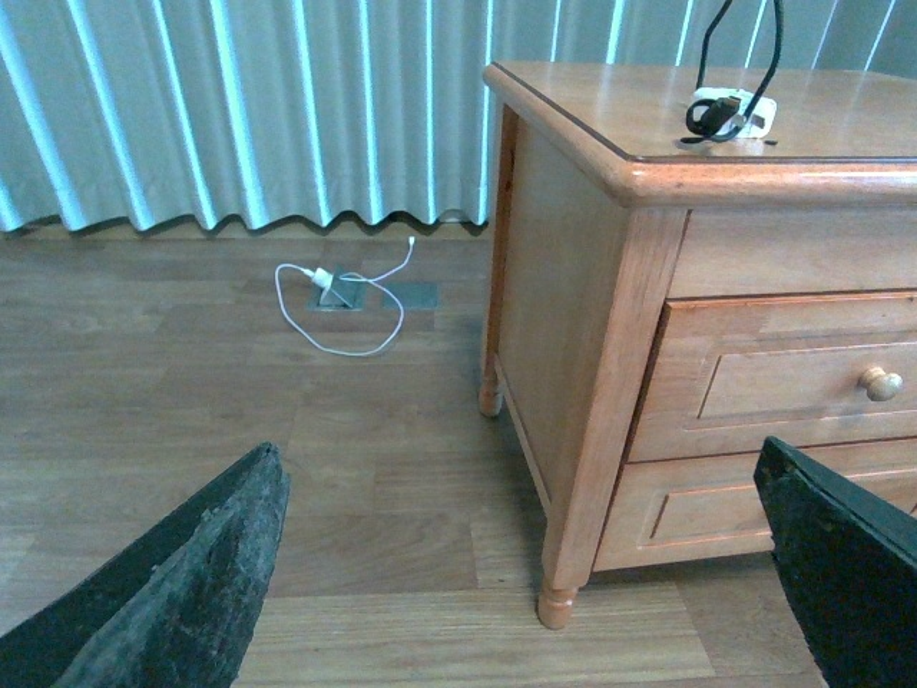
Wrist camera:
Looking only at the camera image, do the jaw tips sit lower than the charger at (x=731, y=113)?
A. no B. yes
B.
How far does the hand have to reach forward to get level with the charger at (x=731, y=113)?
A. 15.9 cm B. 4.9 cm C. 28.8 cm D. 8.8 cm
C.
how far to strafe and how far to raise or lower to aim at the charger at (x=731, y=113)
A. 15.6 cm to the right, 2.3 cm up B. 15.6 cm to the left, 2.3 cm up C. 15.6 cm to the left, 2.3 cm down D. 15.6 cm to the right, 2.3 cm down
A.
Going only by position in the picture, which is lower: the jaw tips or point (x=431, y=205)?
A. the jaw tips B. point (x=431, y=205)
A.
